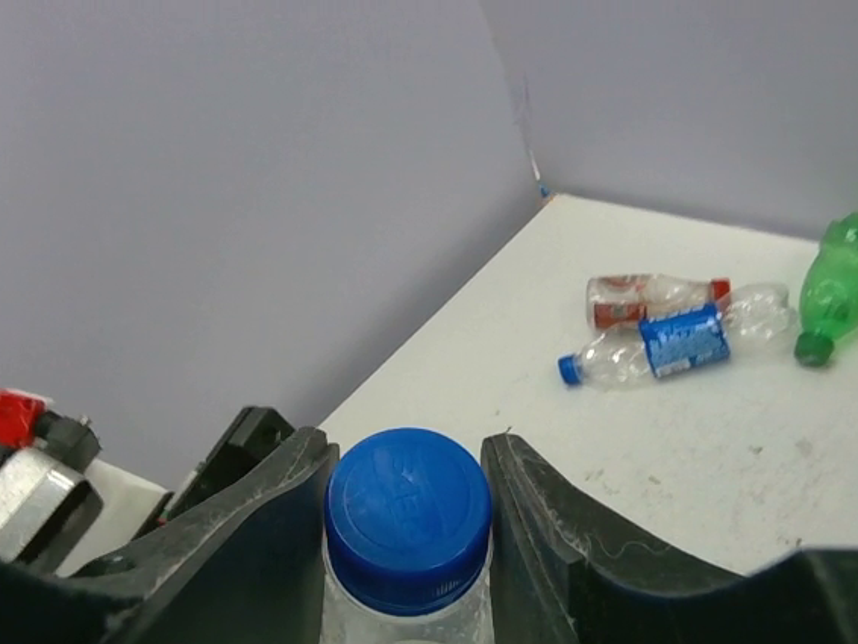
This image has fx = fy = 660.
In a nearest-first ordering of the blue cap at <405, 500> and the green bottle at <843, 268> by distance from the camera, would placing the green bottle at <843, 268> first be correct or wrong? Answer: Wrong.
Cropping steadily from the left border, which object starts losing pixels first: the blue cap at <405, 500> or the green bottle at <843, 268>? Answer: The blue cap.
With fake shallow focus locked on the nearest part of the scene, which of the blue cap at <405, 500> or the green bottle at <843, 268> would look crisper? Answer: The blue cap.
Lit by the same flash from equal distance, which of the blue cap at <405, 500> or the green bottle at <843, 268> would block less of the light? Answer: The blue cap.
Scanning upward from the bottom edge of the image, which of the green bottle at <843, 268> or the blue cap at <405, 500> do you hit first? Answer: The blue cap.
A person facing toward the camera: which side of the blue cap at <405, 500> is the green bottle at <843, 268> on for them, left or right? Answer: Left.
